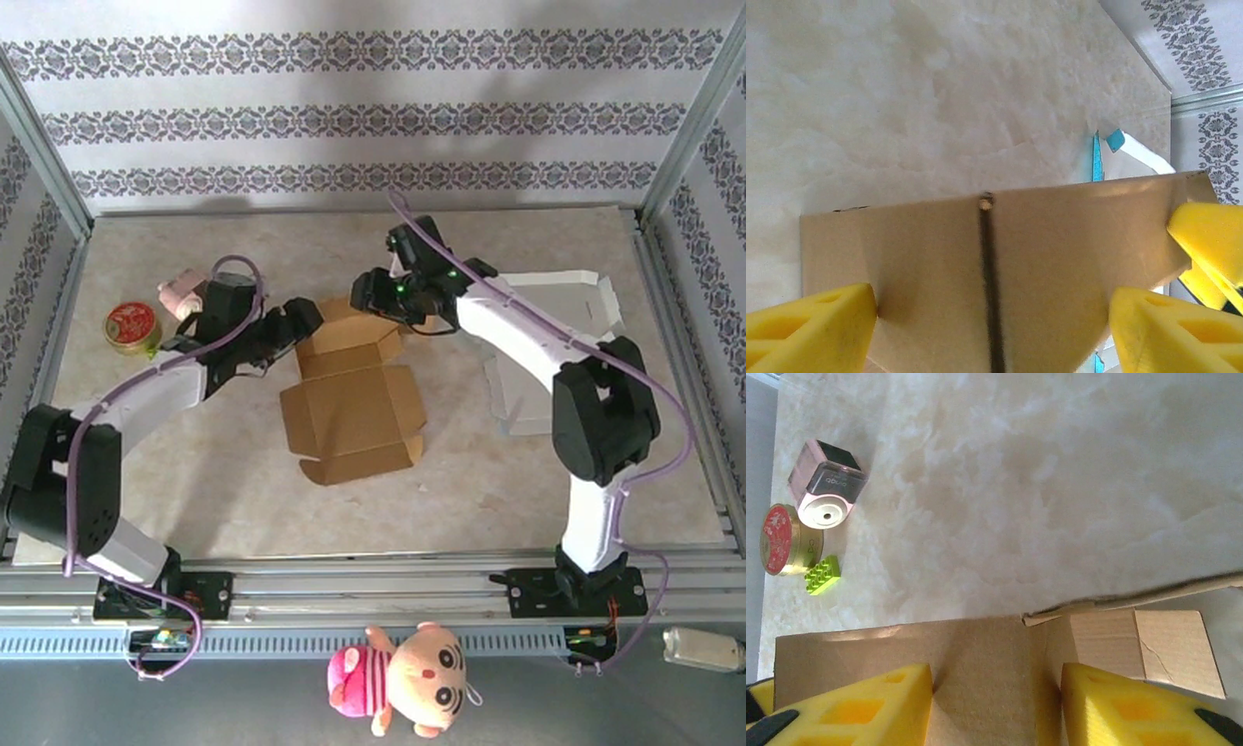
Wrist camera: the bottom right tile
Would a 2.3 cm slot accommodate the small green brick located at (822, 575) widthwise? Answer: No.
